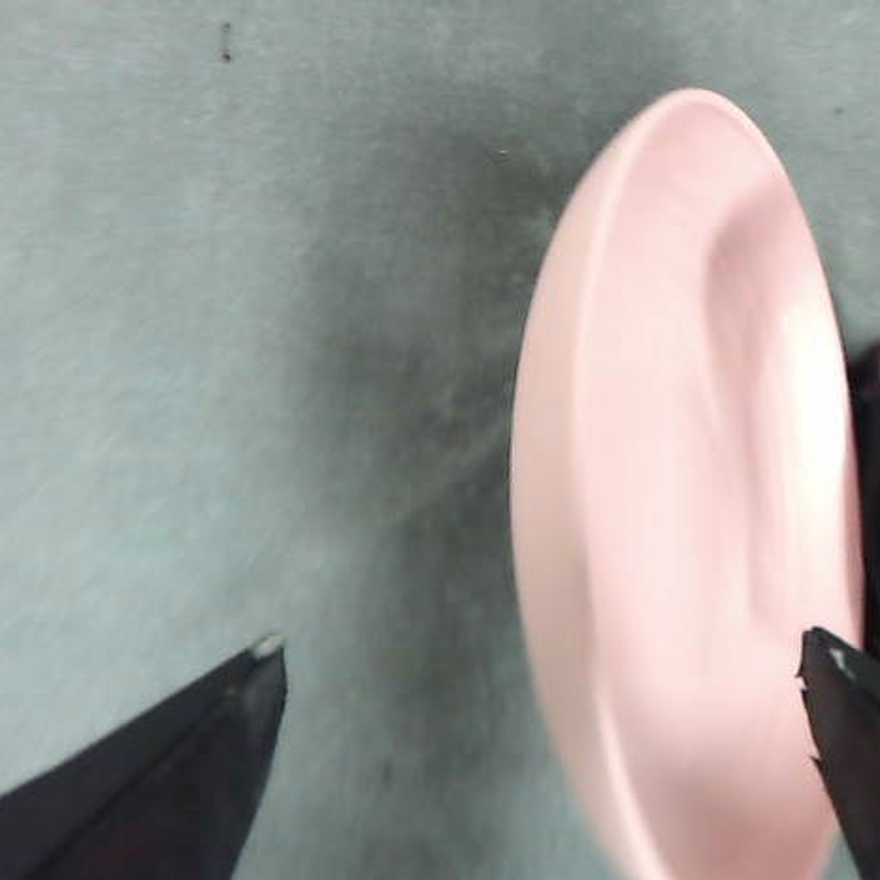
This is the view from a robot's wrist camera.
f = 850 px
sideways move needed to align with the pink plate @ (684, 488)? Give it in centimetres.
4.0 to the right
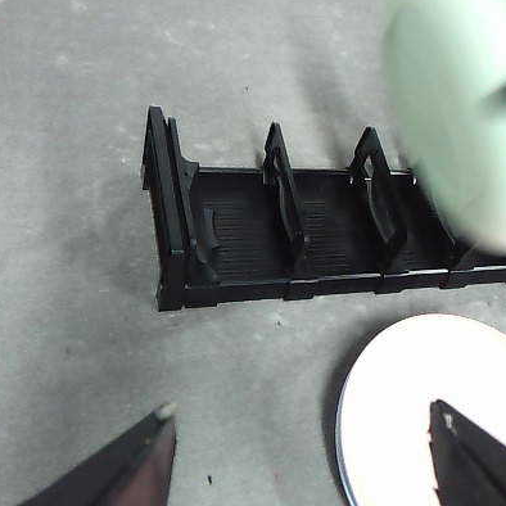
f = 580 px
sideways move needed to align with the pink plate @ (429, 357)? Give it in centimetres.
9.4 to the right
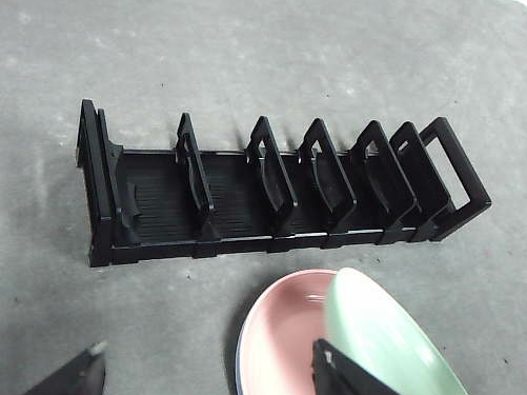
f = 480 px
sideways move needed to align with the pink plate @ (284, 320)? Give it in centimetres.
6.6 to the right
